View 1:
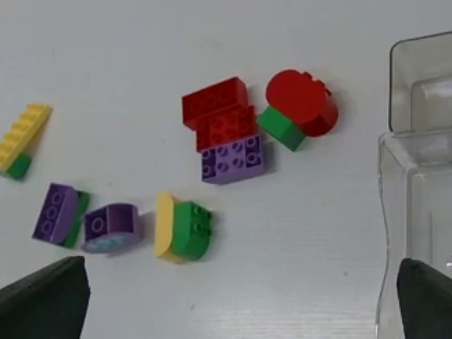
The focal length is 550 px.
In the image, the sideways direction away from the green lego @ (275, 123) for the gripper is left.
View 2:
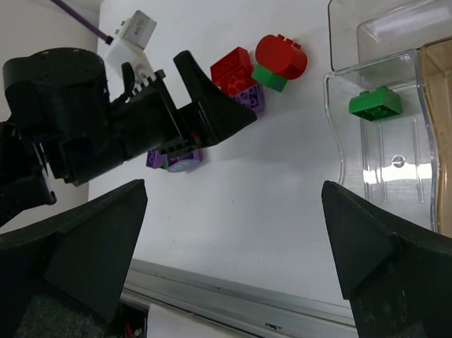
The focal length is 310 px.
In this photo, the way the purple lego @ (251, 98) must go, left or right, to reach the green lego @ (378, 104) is right.
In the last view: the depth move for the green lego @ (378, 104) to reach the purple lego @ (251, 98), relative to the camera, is farther
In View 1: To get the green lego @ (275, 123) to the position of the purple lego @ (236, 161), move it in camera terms 3.4 centimeters to the left, 3.0 centimeters down and 2.3 centimeters forward.
